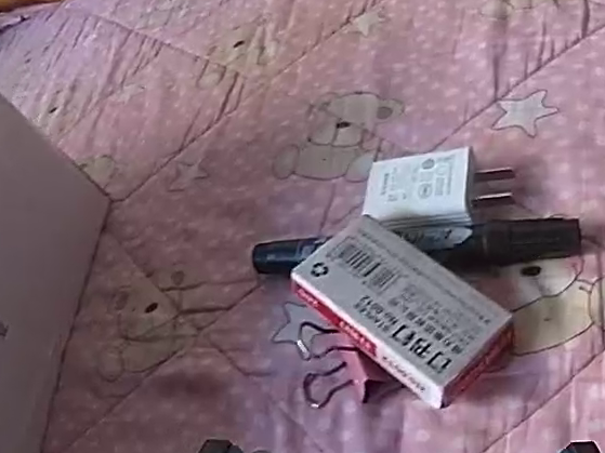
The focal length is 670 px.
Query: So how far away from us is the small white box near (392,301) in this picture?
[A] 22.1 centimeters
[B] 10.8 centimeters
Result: A
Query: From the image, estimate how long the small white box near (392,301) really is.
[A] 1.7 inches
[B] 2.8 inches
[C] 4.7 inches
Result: B
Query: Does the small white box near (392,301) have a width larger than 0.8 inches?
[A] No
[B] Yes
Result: B
